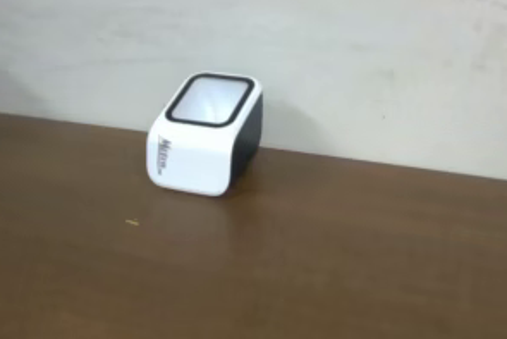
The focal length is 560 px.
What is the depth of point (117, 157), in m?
0.630
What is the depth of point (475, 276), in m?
0.439
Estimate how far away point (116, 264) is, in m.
0.442
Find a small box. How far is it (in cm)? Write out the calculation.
Pixel: (205, 131)
Edges: (153, 125), (258, 140)
Size in pixels = sqrt((258 - 153)^2 + (140 - 125)^2) = 106 px
True size: about 11.1 cm
Distance from the camera = focal length * true size / size in pixels = 560 * 11.1 / 106 = 58.6 cm
